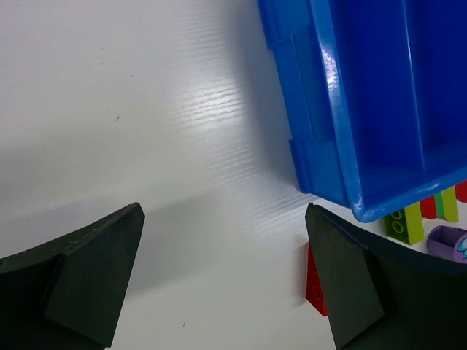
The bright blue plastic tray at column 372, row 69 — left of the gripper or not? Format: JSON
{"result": false}
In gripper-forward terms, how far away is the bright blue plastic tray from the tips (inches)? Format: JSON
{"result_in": 5.9}
